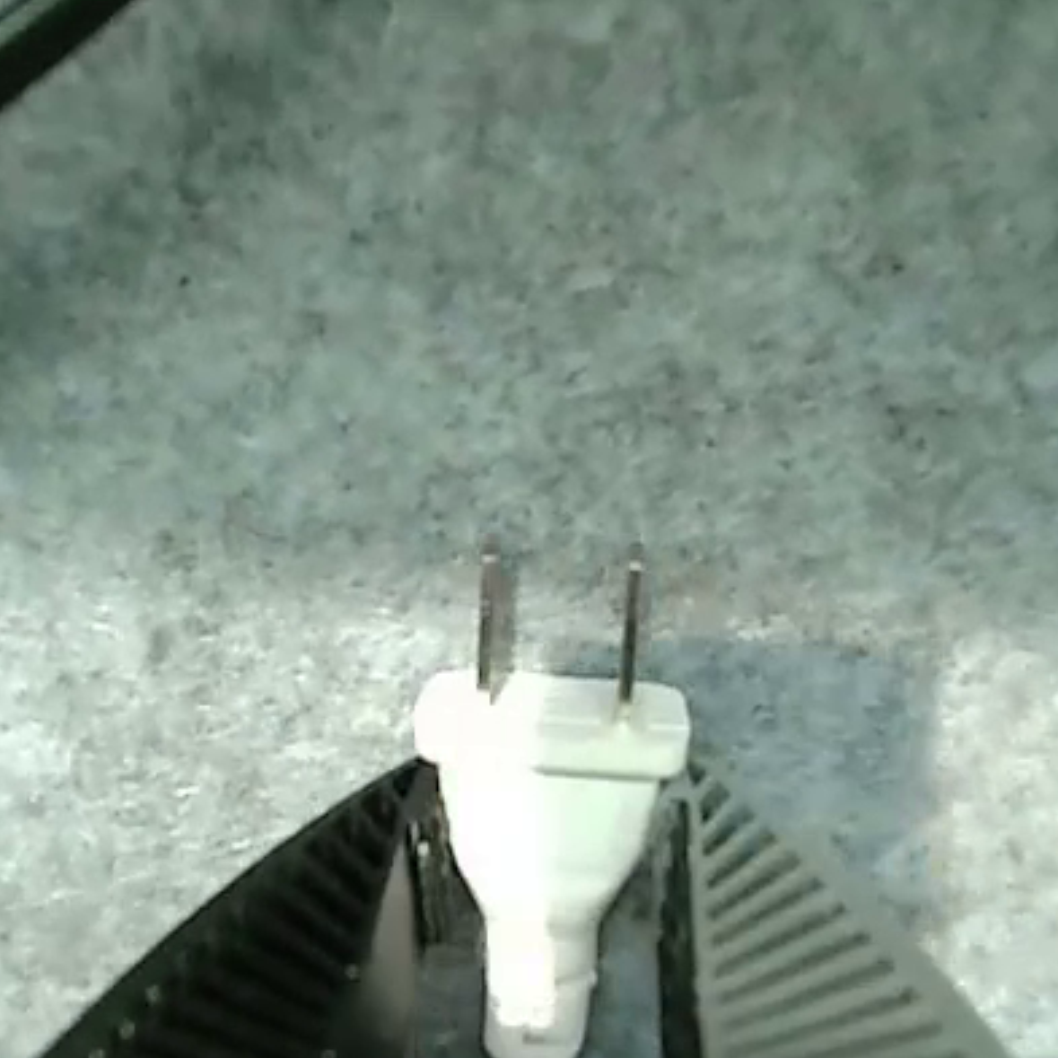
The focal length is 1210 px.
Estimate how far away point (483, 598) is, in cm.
10.6
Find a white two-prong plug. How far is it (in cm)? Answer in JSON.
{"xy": [545, 798], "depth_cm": 10.8}
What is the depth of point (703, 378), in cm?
10.2
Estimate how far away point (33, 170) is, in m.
0.094
